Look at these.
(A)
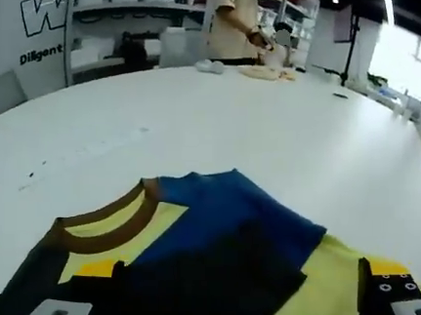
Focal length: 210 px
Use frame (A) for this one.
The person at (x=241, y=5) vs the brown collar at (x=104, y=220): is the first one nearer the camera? No.
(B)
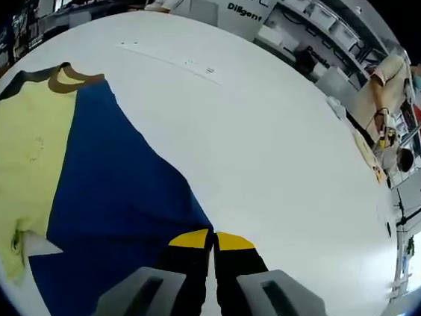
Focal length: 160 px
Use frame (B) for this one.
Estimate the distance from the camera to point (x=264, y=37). Around 1.283 m.
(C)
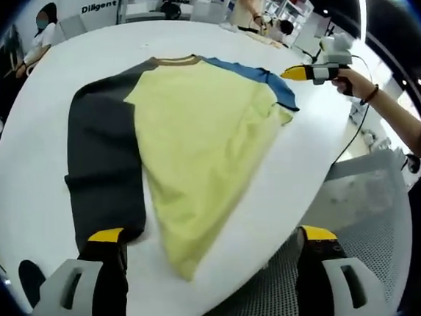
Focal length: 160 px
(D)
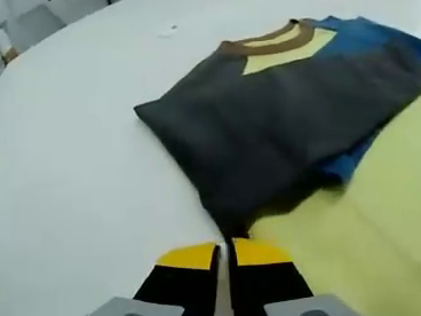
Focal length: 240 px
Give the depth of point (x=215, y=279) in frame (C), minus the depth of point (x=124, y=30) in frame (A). -1.905 m.
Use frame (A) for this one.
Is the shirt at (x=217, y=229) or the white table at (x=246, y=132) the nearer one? The shirt.
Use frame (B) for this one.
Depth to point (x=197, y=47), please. Around 0.335 m.
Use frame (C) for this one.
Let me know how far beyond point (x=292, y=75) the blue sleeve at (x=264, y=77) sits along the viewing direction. Around 0.134 m.
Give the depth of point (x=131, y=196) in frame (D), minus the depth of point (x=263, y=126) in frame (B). -0.072 m.
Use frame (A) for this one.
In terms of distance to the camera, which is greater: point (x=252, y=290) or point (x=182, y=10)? Point (x=182, y=10).
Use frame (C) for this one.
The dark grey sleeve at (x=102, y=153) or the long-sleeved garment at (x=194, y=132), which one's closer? The dark grey sleeve.
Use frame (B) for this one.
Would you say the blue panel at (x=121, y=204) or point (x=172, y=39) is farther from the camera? Point (x=172, y=39).
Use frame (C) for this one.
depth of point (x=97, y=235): Around 0.073 m.
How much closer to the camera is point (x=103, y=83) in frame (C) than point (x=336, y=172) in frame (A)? 0.104 m.
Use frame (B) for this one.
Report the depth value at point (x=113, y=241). Around 0.094 m.
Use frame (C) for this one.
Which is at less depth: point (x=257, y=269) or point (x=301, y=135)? Point (x=257, y=269).
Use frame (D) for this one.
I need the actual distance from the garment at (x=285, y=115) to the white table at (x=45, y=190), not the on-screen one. Around 0.215 m.
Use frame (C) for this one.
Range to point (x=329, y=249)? Around 0.060 m.
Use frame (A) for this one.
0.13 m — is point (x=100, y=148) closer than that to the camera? No.
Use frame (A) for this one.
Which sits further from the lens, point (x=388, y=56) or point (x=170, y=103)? Point (x=388, y=56).
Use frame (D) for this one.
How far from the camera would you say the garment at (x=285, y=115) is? Around 0.172 m.
